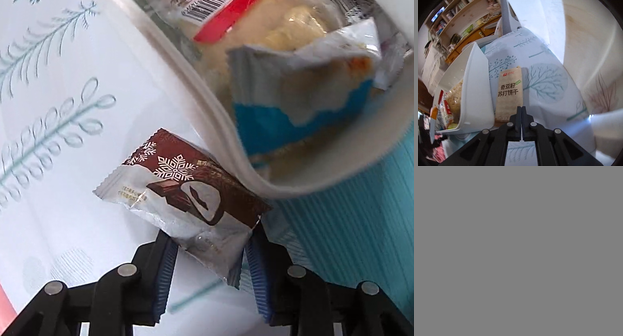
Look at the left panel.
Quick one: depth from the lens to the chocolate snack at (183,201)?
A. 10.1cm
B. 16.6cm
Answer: A.
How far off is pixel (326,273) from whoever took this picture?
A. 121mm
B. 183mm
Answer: A.
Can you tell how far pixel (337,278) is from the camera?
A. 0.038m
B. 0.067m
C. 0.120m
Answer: C.
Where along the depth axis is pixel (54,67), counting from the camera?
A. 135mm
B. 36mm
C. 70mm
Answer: A.
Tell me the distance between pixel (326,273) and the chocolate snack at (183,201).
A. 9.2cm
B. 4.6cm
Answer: A.
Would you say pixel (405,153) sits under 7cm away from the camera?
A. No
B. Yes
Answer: A.
